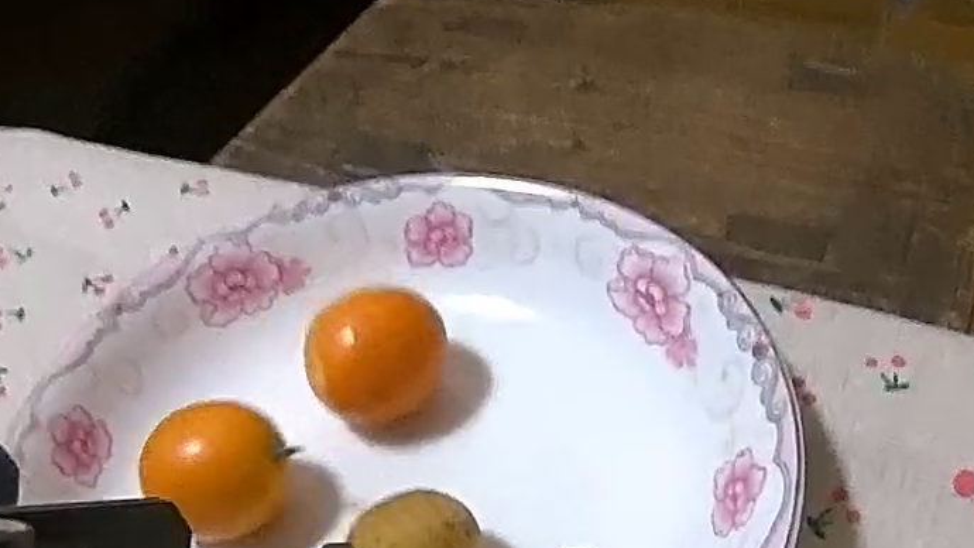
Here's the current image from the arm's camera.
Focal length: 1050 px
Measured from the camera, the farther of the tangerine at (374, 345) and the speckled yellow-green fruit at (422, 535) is the tangerine.
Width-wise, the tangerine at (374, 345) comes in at 1.3 in.
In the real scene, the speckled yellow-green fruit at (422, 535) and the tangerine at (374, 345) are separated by 2.2 in, point to point.
